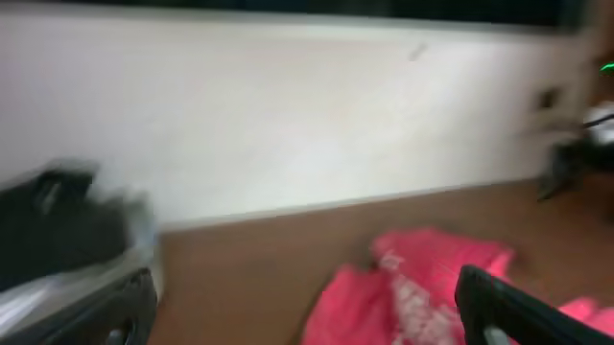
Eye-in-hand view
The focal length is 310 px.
TCP correction for the fabric located at (387, 306) (centimeters; positive means left and down) ... [-9.9, 25.0]
the fabric located at (387, 306) forward offset from the jaw tips along the approach axis (centimeters) ... 20.6
